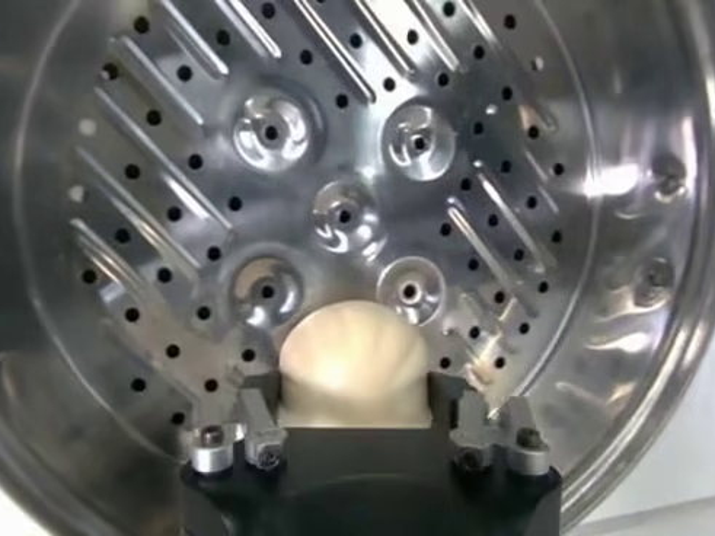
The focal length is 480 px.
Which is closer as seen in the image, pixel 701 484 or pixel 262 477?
pixel 262 477

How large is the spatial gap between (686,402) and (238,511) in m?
0.547

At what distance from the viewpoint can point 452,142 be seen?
26.2cm

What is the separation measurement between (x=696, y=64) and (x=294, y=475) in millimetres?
244

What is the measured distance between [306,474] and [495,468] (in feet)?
0.189

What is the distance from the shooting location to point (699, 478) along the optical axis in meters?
0.537

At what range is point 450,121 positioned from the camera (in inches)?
10.26

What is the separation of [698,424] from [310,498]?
55.5 cm

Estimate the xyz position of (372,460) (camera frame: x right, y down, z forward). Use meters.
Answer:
(0.004, 0.059, 0.147)

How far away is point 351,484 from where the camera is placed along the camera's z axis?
13.5 cm

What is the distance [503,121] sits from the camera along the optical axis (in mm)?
265

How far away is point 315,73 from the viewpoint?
243 mm

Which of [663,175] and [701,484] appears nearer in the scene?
[663,175]

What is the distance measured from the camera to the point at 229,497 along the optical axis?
0.128 m

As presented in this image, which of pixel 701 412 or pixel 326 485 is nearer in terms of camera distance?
pixel 326 485

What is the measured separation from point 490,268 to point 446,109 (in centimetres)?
9.0

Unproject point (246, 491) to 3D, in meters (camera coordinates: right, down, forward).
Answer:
(-0.031, 0.062, 0.130)

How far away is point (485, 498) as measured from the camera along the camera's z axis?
0.133 metres

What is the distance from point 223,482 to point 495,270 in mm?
189

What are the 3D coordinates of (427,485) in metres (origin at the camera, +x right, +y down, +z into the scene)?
(0.020, 0.062, 0.136)

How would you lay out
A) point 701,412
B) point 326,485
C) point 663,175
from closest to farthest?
point 326,485 < point 663,175 < point 701,412

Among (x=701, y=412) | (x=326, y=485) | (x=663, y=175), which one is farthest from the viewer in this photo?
(x=701, y=412)

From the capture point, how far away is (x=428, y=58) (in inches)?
10.05
